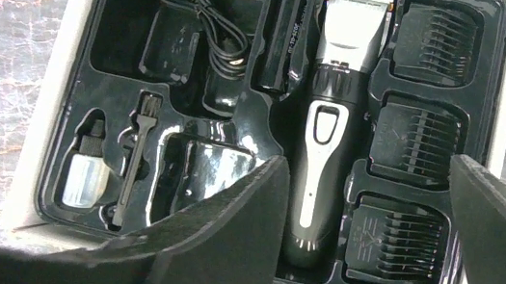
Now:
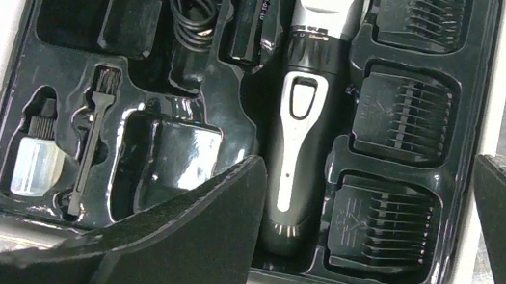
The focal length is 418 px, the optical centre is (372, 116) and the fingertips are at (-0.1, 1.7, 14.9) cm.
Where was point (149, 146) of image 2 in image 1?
[184, 164]
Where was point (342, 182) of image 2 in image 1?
[359, 202]
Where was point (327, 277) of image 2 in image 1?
out of view
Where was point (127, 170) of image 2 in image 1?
[165, 186]
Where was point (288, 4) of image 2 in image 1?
[314, 39]
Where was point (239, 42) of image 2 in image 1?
[269, 73]
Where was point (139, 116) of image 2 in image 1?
[177, 137]
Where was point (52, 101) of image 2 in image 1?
[101, 122]
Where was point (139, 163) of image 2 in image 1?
[175, 179]
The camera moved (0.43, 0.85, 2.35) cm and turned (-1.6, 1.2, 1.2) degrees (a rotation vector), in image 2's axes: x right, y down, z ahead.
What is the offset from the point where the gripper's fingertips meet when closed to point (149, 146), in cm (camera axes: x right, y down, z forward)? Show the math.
In image 1: (184, 164)
Lens distortion: small
Corrected for the turn = (184, 164) rotated by (1.6, -1.2, -1.2) degrees = (175, 157)
Parallax in x = 175 - 149 = 26 px
Pixels from centre = 175 - 372 = -197 px
Depth = (focal length * move right - pixels from centre * move ahead) / parallax = (418 * 0.43 - (-197) * 2.35) / 26 = (179.74 - (-462.95)) / 26 = 642.69 / 26 = 24.7 cm
Right of the camera = (x - centre x) * depth / focal length = (149 - 372) * 24.7 / 418 = -13.2 cm
Down from the camera = (y - centre y) * depth / focal length = (146 - 116) * 24.7 / 418 = 1.8 cm
From the fingertips = (right, down, depth) - fingertips = (-13.2, 1.8, 24.7) - (-0.1, 1.7, 14.9) = (-13.1, 0.1, 9.8) cm
Between the fingers? no
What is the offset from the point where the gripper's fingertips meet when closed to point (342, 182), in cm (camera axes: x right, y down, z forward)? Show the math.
In image 1: (359, 202)
Lens distortion: small
Corrected for the turn = (359, 202) rotated by (1.6, -1.2, -1.2) degrees = (352, 190)
Parallax in x = 352 - 342 = 10 px
Pixels from centre = 352 - 372 = -20 px
Depth = (focal length * move right - pixels from centre * move ahead) / parallax = (418 * 0.43 - (-20) * 2.35) / 10 = (179.74 - (-47)) / 10 = 226.74 / 10 = 22.7 cm
Right of the camera = (x - centre x) * depth / focal length = (342 - 372) * 22.7 / 418 = -1.6 cm
Down from the camera = (y - centre y) * depth / focal length = (182 - 116) * 22.7 / 418 = 3.6 cm
From the fingertips = (right, down, depth) - fingertips = (-1.6, 3.6, 22.7) - (-0.1, 1.7, 14.9) = (-1.5, 1.9, 7.8) cm
Between the fingers? no
